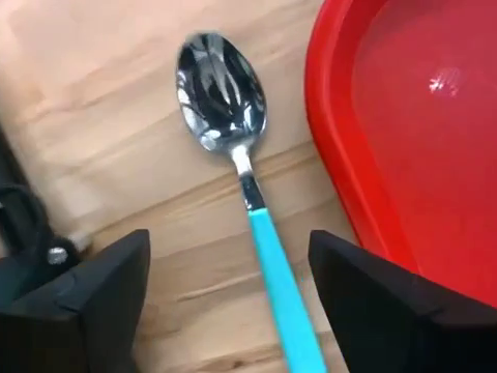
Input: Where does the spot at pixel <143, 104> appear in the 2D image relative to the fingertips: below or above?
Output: Above
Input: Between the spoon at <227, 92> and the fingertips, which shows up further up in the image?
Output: The spoon at <227, 92>
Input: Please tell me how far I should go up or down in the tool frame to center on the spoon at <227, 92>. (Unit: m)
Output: 0.044m up
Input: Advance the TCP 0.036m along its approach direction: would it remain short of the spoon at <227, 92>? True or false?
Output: True
